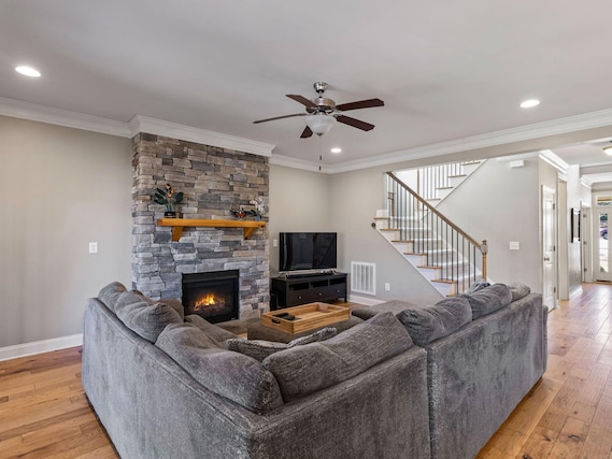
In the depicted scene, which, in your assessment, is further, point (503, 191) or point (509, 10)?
point (503, 191)

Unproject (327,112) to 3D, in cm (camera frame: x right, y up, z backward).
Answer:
(19, 104, -297)

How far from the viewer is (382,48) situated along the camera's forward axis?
96.2 inches

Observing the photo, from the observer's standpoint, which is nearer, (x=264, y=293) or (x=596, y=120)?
(x=596, y=120)

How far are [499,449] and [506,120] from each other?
3447mm

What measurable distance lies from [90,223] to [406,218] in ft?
16.5

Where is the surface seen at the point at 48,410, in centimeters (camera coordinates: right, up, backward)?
(-195, -137, -255)

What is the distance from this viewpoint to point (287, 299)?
5229mm

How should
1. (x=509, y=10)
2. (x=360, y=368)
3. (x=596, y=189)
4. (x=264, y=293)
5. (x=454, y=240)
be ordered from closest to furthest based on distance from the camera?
(x=360, y=368) → (x=509, y=10) → (x=264, y=293) → (x=454, y=240) → (x=596, y=189)

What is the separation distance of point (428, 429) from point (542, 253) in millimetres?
4494

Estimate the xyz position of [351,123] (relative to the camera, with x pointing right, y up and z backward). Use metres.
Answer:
(0.42, 0.99, -3.10)

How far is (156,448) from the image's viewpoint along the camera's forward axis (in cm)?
146

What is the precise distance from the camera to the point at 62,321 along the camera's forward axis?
3.83m

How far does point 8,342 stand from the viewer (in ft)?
11.6

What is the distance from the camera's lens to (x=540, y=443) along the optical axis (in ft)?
7.06

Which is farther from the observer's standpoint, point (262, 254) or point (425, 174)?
point (425, 174)

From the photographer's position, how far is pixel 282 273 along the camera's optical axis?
224 inches

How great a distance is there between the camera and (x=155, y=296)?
159 inches

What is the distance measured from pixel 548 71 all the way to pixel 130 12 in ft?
10.4

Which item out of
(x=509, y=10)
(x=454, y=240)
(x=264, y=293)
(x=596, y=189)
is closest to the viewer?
(x=509, y=10)

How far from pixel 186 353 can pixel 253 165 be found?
12.8 ft

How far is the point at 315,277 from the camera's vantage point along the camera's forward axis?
5.63 meters

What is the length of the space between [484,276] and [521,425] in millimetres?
2745
